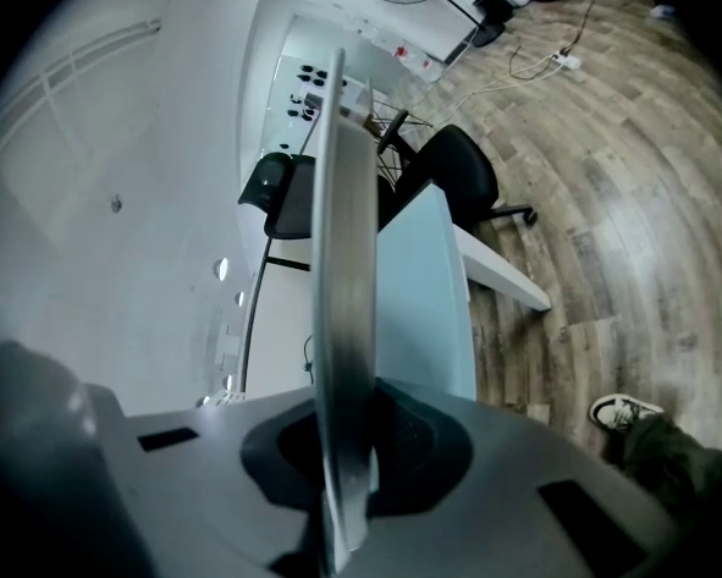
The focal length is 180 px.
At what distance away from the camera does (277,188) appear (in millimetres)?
696

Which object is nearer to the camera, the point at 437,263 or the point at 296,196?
the point at 437,263

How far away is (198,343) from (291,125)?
619.1 centimetres

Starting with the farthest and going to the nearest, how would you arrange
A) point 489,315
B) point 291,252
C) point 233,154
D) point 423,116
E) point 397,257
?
point 233,154, point 423,116, point 291,252, point 489,315, point 397,257

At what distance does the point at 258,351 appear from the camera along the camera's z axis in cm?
75.5

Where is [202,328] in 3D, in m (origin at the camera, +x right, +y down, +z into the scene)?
(-4.585, 1.146, 4.335)

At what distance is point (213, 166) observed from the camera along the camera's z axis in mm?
2247

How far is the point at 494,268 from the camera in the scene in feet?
0.973

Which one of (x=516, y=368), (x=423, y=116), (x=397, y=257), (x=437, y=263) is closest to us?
(x=437, y=263)

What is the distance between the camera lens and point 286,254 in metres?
0.943

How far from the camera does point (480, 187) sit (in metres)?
0.468

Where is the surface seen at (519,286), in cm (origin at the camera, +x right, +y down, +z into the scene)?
(38.0, -0.4, 35.9)

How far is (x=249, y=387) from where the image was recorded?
0.689 meters

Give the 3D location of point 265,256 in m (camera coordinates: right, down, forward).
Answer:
(-0.497, -0.170, 0.893)

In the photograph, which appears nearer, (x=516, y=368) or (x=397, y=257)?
(x=397, y=257)

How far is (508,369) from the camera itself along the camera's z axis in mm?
675

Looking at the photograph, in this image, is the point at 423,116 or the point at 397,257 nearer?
the point at 397,257

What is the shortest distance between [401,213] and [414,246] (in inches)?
2.75

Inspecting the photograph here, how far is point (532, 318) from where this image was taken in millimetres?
625

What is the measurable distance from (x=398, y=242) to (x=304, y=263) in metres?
0.799

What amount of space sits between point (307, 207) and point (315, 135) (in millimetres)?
1154

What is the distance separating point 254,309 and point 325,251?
894 millimetres

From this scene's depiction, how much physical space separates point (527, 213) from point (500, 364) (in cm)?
72.6
